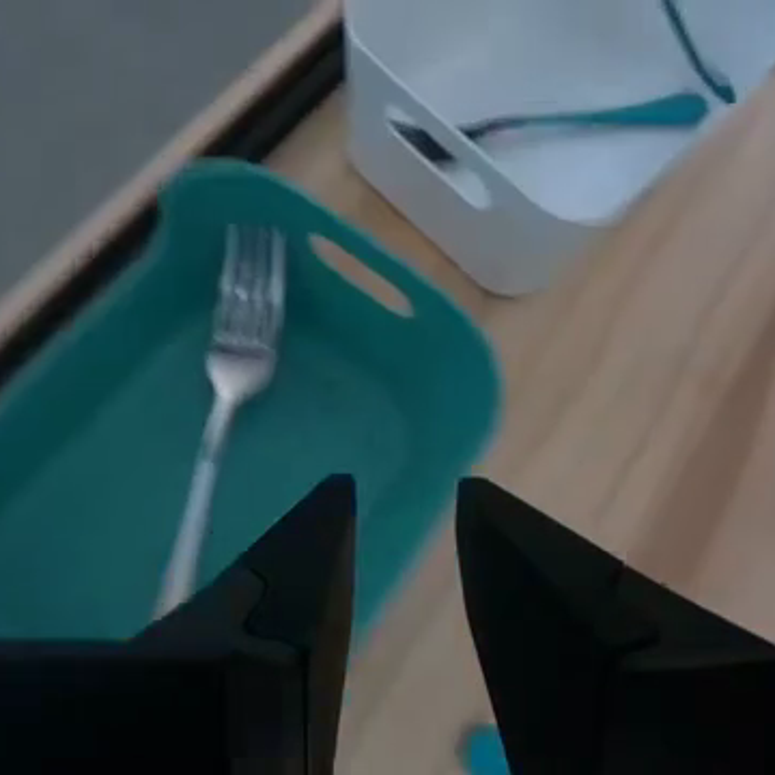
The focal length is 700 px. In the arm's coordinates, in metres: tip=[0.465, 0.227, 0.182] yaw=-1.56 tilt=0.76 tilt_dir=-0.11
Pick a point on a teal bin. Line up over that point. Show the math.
Teal bin: pixel (93, 517)
Spot straight below the gripper: (332, 622)
Error right in the image ≈ -0.096 m
Error up in the image ≈ 0.038 m
Image right, in the arm's axes = (cos(yaw), sin(yaw)) = (cos(-1.56), sin(-1.56)) = (0.011, -1.000)
Image up, in the arm's axes = (-sin(yaw), cos(yaw)) = (1.000, 0.011)
Move = error right · image right + error up · image up = -0.096 · (0.011, -1.000) + 0.038 · (1.000, 0.011) = (0.037, 0.096) m
Target = tip + move = (0.465, 0.227) + (0.037, 0.096) = (0.502, 0.323) m
Length of the move = √(0.037² + 0.096²) = 0.103 m
Already lined up (within 0.02 m)? 0.103 ≥ 0.02, so no
